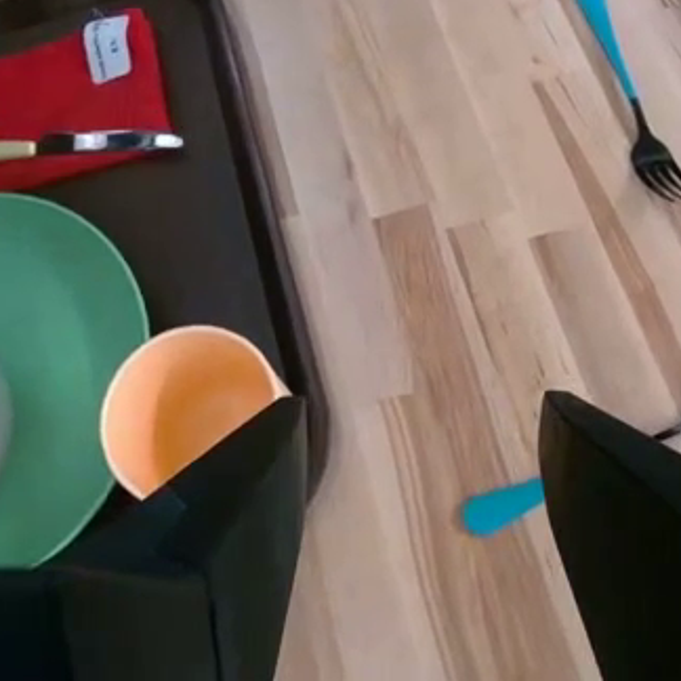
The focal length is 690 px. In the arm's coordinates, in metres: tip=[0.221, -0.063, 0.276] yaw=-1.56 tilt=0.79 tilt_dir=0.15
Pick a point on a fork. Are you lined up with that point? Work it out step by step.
Fork: at (658, 169)
Spot straight below the gripper: (447, 555)
Error right in the picture ≈ 0.144 m
Error up in the picture ≈ 0.228 m
Picture right, in the arm's axes = (cos(yaw), sin(yaw)) = (cos(-1.56), sin(-1.56)) = (0.011, -1.000)
Picture up, in the arm's axes = (-sin(yaw), cos(yaw)) = (1.000, 0.011)
Move = error right · picture right + error up · picture up = 0.144 · (0.011, -1.000) + 0.228 · (1.000, 0.011) = (0.230, -0.141) m
New position = tip + move = (0.221, -0.063) + (0.230, -0.141) = (0.451, -0.204) m
Distance to move = √(0.230² + (-0.141)²) = 0.270 m
Lined up (within 0.02 m)? 0.270 ≥ 0.02, so no
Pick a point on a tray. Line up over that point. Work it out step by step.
Tray: at (181, 209)
Spot straight below the gripper: (447, 555)
Error right in the picture ≈ -0.166 m
Error up in the picture ≈ 0.219 m
Picture right, in the arm's axes = (cos(yaw), sin(yaw)) = (cos(-1.56), sin(-1.56)) = (0.011, -1.000)
Picture up, in the arm's axes = (-sin(yaw), cos(yaw)) = (1.000, 0.011)
Move = error right · picture right + error up · picture up = -0.166 · (0.011, -1.000) + 0.219 · (1.000, 0.011) = (0.217, 0.168) m
New position = tip + move = (0.221, -0.063) + (0.217, 0.168) = (0.438, 0.105) m
Distance to move = √(0.217² + 0.168²) = 0.274 m
Lined up before moving (within 0.02 m)? 0.274 ≥ 0.02, so no
